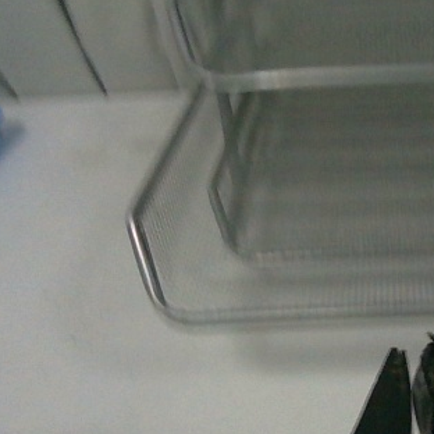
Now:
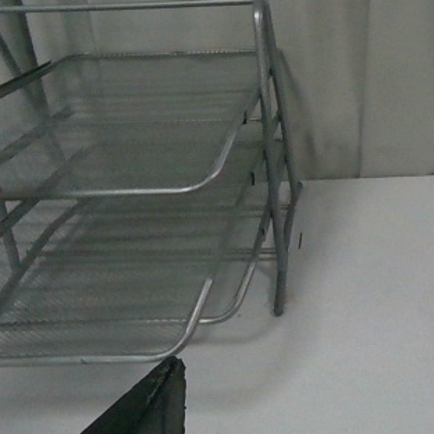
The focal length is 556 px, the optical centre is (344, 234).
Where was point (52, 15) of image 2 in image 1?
out of view
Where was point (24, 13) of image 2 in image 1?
out of view
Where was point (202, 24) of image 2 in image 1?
out of view
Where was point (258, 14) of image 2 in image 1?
out of view
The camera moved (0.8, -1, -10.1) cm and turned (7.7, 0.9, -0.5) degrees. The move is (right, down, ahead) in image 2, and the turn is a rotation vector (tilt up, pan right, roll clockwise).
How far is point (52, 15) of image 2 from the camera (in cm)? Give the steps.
Match in image 1: out of view, so can't triangulate
Estimated depth ≈ 62.4 cm
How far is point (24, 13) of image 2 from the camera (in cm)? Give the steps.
Match in image 1: out of view, so can't triangulate
Estimated depth ≈ 60.2 cm
